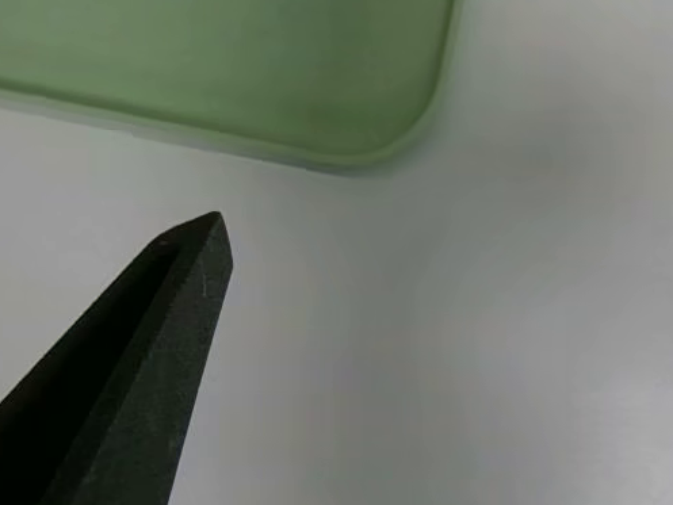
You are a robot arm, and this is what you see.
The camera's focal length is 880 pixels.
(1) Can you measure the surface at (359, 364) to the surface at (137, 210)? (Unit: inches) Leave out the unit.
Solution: 3.9
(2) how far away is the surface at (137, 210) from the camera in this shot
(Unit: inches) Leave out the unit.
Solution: 13.1
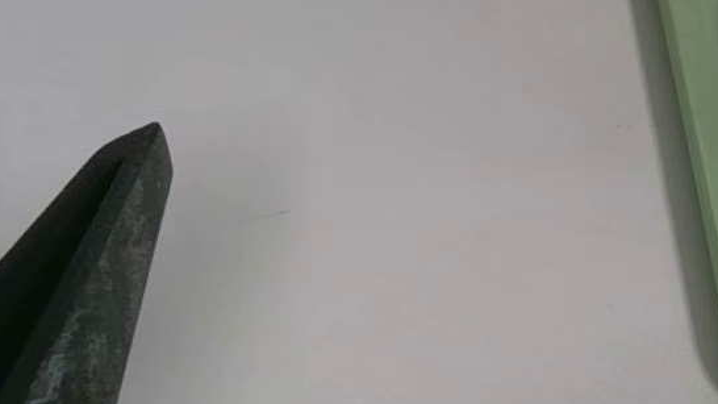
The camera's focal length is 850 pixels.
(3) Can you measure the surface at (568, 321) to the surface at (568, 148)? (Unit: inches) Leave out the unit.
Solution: 2.4
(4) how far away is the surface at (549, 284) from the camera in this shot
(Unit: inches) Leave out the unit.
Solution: 11.1
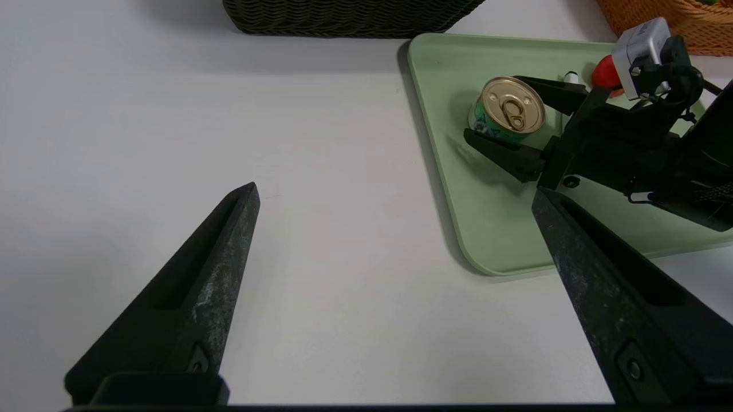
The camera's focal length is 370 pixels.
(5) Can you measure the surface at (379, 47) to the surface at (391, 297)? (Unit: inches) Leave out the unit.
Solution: 10.3
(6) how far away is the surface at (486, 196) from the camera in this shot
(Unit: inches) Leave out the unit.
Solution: 13.5
